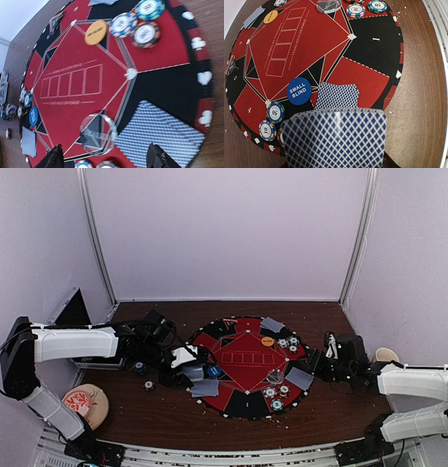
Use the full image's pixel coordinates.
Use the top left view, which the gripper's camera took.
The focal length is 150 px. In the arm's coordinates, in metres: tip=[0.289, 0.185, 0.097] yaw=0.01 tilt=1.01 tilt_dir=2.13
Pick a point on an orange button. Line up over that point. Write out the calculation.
Orange button: pixel (96, 32)
Spot straight below the gripper: (152, 143)
Gap right in the image ≈ -0.077 m
Gap up in the image ≈ 0.182 m
Image right, in the arm's axes = (cos(yaw), sin(yaw)) = (cos(0.01), sin(0.01)) = (1.000, 0.010)
Image up, in the arm's axes = (-sin(yaw), cos(yaw)) = (-0.010, 1.000)
Move = gap right × image right + gap up × image up = -0.077 × (1.000, 0.010) + 0.182 × (-0.010, 1.000) = (-0.079, 0.181) m
New position = tip + move = (0.289, 0.185) + (-0.079, 0.181) = (0.210, 0.366) m
Distance to move = √((-0.079)² + 0.181²) = 0.197 m
Lined up before the move (within 0.02 m)? 0.197 ≥ 0.02, so no
